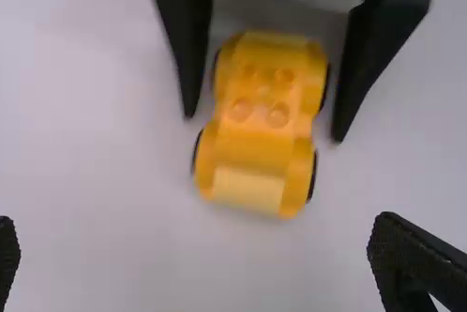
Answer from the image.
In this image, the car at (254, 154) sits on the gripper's right.
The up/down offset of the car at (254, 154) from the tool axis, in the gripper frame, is 2 centimetres down.
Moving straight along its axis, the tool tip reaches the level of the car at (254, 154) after 7 centimetres.
